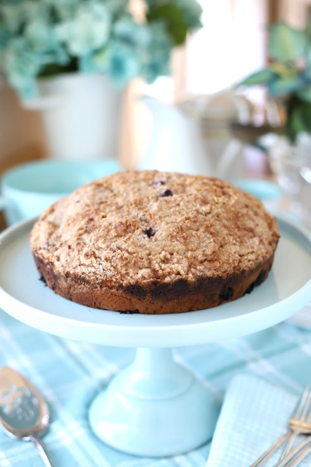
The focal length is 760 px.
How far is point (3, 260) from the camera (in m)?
0.738
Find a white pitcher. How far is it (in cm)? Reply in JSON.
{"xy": [189, 142], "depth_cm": 106.3}
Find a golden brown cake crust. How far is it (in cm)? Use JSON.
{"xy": [155, 243], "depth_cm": 67.4}
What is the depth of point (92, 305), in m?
0.672
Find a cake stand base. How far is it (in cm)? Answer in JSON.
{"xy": [154, 408], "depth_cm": 75.2}
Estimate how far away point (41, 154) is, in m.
1.276
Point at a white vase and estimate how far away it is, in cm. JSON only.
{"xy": [79, 116], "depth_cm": 117.7}
